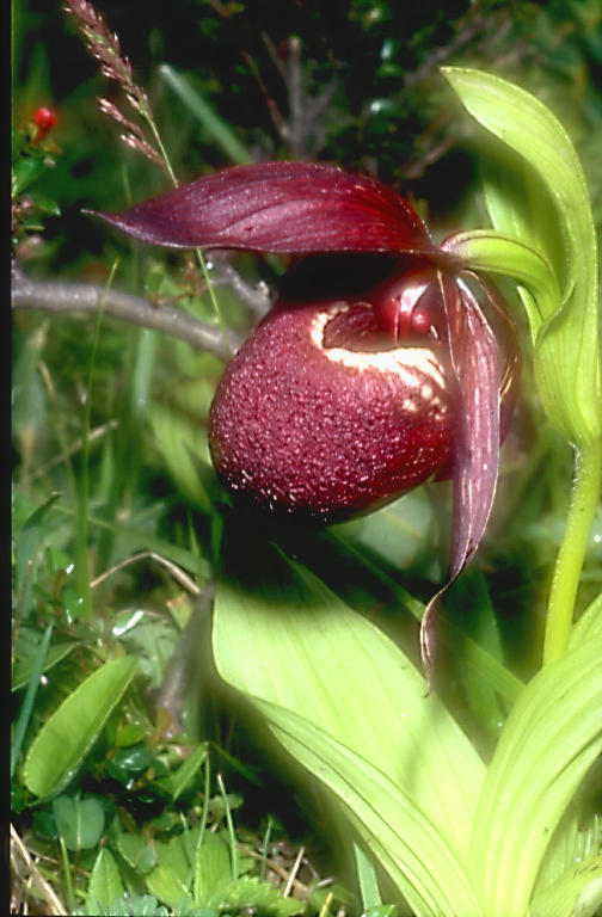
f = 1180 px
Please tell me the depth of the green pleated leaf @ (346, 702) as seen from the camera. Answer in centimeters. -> 20.8 centimeters
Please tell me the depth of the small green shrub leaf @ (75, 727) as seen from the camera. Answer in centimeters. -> 20.6 centimeters
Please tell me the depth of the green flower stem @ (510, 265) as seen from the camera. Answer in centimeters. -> 18.5 centimeters
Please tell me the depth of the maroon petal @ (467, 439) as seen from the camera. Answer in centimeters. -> 18.8 centimeters
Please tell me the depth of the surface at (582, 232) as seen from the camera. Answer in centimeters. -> 18.1 centimeters
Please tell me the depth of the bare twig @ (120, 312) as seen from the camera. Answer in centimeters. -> 26.3 centimeters
